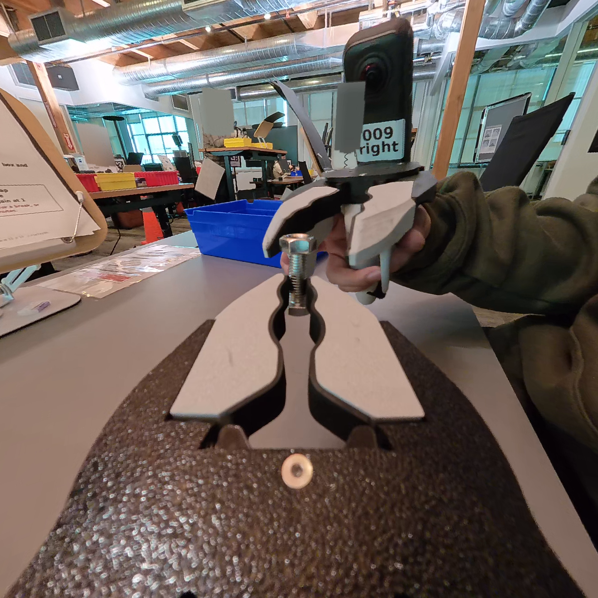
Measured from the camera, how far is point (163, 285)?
44.4 centimetres

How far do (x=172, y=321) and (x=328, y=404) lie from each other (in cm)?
32.1

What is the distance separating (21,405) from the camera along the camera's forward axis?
0.220 meters

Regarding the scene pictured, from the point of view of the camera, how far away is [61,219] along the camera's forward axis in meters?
0.332

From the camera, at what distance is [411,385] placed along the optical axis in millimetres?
70

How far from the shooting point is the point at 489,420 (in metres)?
0.196

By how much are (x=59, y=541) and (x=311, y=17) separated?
6.570 meters

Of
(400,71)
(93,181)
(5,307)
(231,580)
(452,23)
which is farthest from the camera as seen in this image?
(452,23)

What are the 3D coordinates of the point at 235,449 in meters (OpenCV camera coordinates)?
(-0.013, 0.031, 0.052)

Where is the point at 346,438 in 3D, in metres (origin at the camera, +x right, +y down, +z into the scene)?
(0.014, 0.040, 0.072)

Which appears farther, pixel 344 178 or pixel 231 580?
pixel 344 178

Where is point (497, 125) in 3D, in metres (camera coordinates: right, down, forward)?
(1.196, -1.046, 1.514)

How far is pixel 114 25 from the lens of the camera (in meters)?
3.401

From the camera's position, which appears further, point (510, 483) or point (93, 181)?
point (93, 181)

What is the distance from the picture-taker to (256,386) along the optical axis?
2.73 inches

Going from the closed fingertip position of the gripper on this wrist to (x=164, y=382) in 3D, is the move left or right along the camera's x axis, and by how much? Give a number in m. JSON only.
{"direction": "left", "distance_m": 0.037}

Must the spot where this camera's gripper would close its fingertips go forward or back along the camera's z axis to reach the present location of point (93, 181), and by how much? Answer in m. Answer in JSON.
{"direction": "forward", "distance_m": 1.446}

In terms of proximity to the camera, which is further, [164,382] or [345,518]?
[164,382]

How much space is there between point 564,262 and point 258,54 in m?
6.792

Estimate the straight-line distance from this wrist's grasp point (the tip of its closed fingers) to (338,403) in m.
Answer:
0.086

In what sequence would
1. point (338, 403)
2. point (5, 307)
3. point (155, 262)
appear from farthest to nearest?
point (155, 262), point (5, 307), point (338, 403)

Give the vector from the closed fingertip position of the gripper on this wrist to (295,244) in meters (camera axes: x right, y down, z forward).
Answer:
(-0.001, -0.016, -0.022)

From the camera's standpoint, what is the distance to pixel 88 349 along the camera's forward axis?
28.7 centimetres

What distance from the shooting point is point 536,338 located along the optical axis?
253 mm

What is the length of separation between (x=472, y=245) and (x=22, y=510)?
38.8cm

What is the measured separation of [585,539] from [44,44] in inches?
258.85

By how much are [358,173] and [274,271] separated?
1.047 ft
